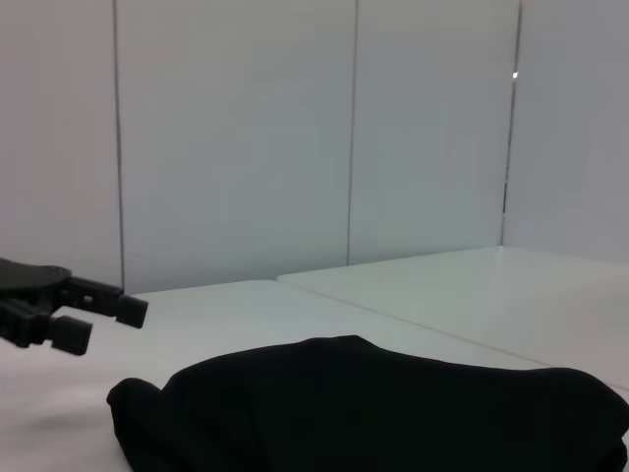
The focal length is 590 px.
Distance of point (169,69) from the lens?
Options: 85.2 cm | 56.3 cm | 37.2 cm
85.2 cm

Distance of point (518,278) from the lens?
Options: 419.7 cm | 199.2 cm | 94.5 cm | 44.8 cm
94.5 cm

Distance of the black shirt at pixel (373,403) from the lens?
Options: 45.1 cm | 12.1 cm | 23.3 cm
45.1 cm

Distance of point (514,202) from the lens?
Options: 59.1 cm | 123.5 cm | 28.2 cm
123.5 cm

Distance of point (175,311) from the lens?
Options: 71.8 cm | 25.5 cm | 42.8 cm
71.8 cm

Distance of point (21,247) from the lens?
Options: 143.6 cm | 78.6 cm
78.6 cm

